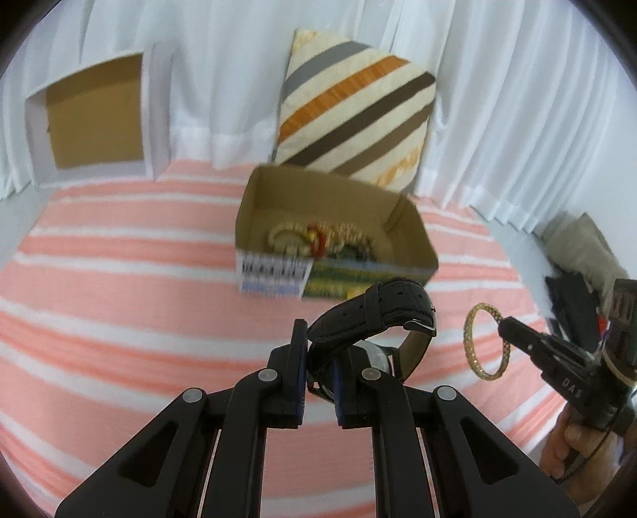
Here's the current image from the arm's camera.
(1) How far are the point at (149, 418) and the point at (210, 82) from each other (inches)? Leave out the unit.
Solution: 24.2
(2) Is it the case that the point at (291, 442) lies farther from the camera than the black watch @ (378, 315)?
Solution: Yes.
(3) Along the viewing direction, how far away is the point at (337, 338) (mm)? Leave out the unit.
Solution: 81
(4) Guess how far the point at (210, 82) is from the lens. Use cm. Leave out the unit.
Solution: 40.2
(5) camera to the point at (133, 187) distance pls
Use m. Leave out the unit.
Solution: 0.403
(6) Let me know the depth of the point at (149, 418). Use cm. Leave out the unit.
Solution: 16.9
